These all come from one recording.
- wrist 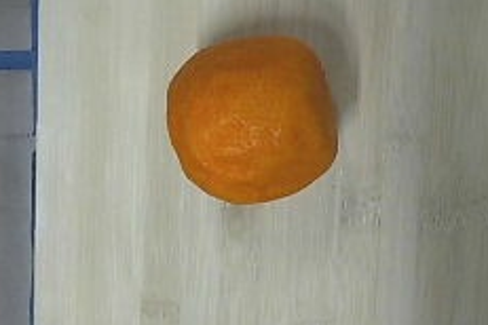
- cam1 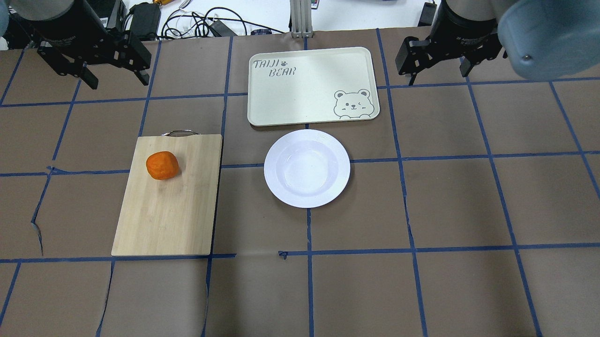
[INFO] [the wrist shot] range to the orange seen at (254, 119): 0.41 meters
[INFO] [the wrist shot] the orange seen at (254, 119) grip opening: 0.07 meters
